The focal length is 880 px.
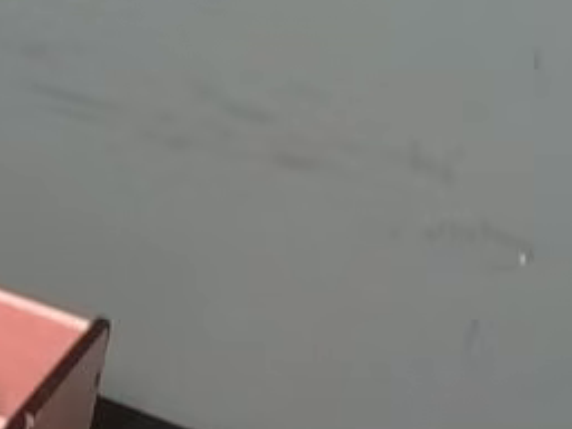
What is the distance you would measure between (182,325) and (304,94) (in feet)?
0.486

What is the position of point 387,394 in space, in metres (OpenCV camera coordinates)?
(0.055, 0.099, 0.476)

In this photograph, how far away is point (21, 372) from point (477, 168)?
230 mm

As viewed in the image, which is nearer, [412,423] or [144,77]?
[144,77]

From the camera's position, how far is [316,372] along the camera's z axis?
0.481 metres

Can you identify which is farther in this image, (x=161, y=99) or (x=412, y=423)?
(x=412, y=423)

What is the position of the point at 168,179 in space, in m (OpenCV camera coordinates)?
(-0.061, -0.017, 0.462)

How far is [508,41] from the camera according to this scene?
0.403 meters

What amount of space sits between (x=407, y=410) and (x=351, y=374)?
37 mm

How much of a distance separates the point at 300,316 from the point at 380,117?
0.379 feet

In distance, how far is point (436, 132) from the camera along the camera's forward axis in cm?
42.3

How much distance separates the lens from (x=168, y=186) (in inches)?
18.25

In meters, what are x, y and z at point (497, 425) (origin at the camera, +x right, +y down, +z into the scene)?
(0.113, 0.114, 0.468)

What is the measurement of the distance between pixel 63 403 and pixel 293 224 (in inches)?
7.80

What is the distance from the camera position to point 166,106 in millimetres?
449

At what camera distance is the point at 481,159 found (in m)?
0.423

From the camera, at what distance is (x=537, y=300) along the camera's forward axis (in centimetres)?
44.0

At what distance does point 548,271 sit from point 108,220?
0.753 feet

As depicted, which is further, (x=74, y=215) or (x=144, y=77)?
(x=74, y=215)

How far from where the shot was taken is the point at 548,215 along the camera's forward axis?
0.424m

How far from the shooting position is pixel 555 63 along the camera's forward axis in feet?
1.317
